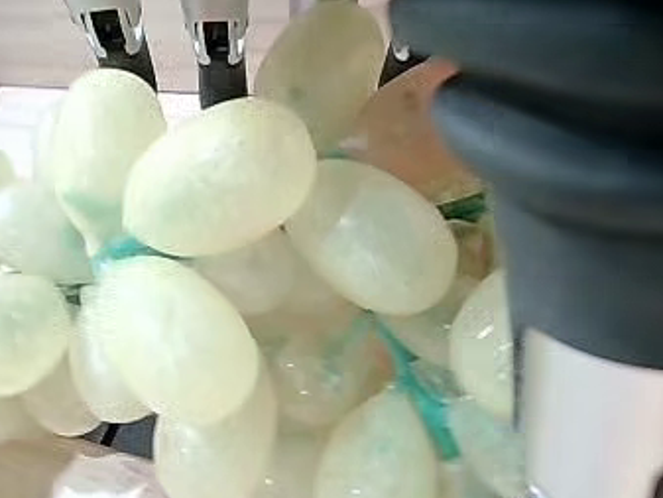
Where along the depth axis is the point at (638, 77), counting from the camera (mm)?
50 mm
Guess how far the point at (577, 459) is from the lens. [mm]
76 mm
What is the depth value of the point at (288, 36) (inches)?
4.9 in
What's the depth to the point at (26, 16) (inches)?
10.7 in
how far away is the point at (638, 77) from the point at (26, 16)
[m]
0.288 m
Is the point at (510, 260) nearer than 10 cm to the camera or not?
yes
